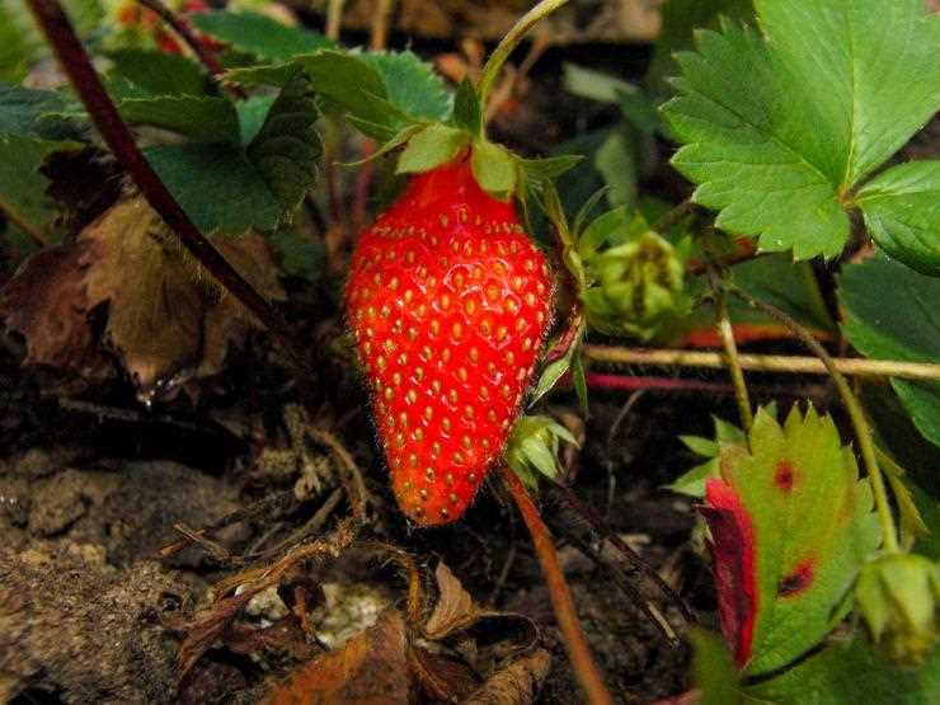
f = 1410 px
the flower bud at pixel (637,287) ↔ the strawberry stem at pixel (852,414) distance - 3.1 centimetres
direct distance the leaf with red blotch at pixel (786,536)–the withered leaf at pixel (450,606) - 3.8 centimetres
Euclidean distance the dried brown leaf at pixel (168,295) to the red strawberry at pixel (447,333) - 4.0 centimetres
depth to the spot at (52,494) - 17.1 centimetres
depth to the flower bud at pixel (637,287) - 14.2 centimetres
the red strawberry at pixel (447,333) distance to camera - 15.3 centimetres
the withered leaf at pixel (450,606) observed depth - 15.7 centimetres
